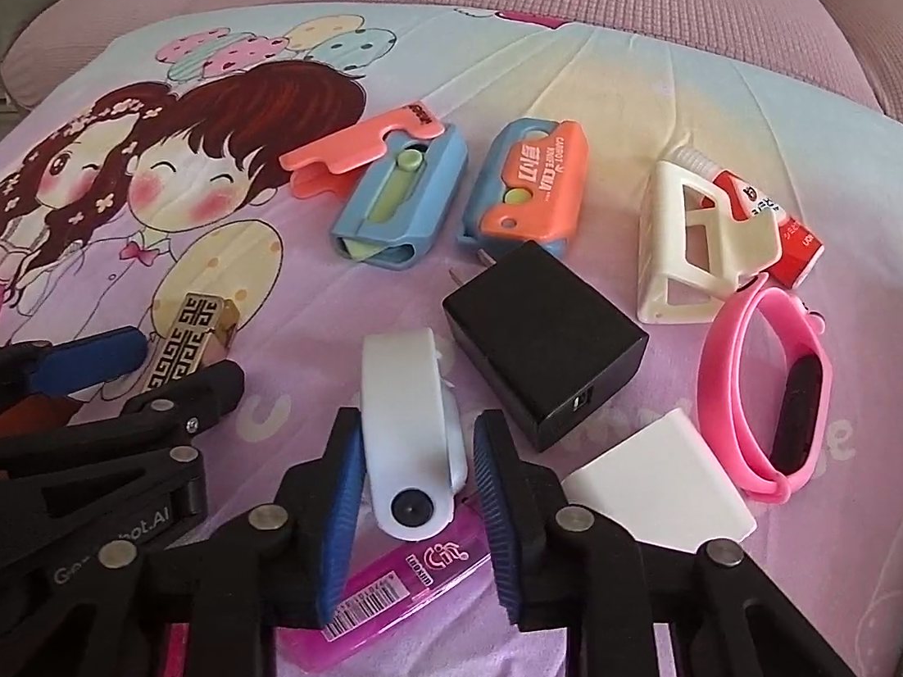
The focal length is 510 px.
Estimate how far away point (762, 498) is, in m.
0.11
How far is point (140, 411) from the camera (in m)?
0.12
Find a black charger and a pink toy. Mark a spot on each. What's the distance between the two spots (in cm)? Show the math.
Black charger: pixel (549, 343), depth ≈ 13.5 cm
Pink toy: pixel (722, 420), depth ≈ 11.2 cm
Difference in the image plane ≈ 4.8 cm
Depth difference = 13.5 - 11.2 = 2.3 cm
Total distance = √(difference in the image plane² + depth difference²) = √(4.8² + 2.3²) = 5.3 cm
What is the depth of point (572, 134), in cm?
19.1
